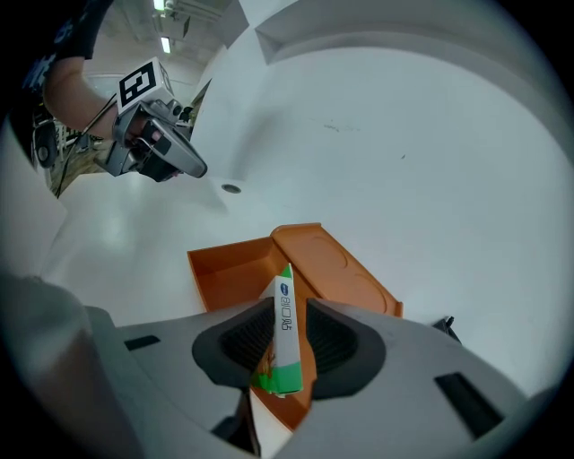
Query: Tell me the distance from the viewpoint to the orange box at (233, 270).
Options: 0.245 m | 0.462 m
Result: 0.245 m
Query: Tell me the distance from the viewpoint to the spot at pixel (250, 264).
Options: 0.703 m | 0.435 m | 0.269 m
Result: 0.269 m
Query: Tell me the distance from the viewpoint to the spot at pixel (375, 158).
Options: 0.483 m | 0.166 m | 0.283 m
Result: 0.283 m
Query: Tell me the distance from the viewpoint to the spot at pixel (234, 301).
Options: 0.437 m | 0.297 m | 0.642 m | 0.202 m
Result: 0.202 m
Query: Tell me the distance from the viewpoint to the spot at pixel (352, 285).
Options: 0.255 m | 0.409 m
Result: 0.255 m
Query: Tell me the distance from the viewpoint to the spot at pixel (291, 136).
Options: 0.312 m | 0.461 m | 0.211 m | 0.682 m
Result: 0.461 m
